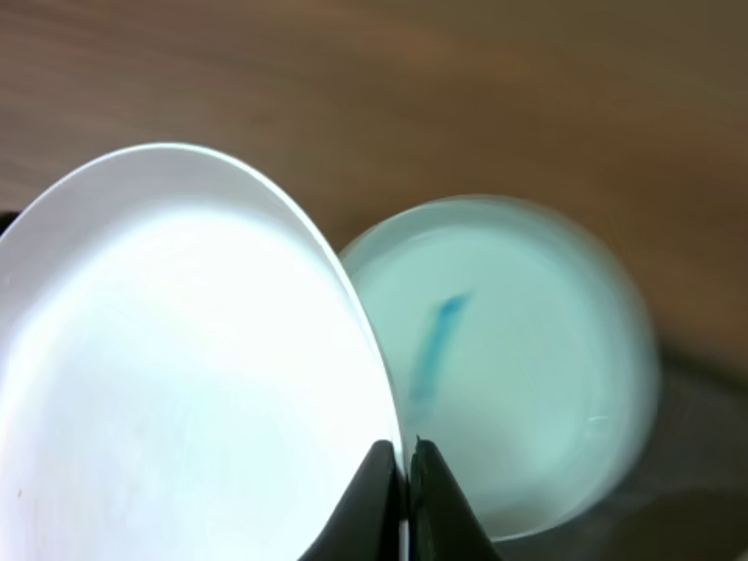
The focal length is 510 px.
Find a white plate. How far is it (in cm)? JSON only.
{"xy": [507, 317], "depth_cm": 31.3}
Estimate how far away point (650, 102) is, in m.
0.41
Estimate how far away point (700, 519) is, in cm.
27.9
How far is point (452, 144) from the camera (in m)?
0.37
